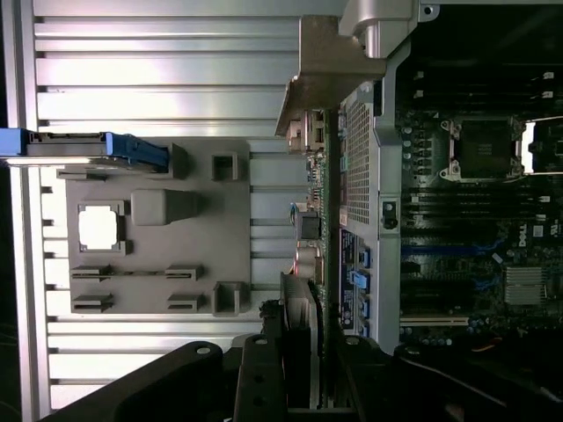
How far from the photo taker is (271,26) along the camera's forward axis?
0.404 meters

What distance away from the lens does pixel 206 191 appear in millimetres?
412

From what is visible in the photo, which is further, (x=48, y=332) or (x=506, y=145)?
(x=48, y=332)

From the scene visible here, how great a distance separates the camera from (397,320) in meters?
0.254

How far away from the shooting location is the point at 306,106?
0.127m

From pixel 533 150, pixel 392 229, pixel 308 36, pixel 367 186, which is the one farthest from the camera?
pixel 533 150

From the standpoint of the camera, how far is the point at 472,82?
388mm

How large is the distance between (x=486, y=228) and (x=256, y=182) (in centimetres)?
27.4

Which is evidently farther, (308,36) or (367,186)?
(367,186)

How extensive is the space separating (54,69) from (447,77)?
0.461 meters

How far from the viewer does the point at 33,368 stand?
433 mm

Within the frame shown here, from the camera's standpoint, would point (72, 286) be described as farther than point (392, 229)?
Yes

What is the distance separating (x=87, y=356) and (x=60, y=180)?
8.76 inches

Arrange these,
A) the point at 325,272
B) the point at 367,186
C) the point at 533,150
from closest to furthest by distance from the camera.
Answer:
the point at 325,272 → the point at 367,186 → the point at 533,150

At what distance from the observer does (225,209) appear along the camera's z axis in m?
0.414

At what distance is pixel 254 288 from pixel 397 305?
0.690 ft

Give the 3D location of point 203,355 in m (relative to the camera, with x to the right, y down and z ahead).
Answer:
(-0.022, 0.039, 0.096)

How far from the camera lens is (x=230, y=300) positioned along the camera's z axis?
39.8cm

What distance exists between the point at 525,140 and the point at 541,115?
1.47 inches

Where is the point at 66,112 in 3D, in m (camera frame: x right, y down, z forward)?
(-0.259, -0.125, 0.414)

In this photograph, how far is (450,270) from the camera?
0.404 m

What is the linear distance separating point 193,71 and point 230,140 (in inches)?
3.63

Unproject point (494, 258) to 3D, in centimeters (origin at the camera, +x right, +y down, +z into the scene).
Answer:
(25.2, 5.0, 40.3)
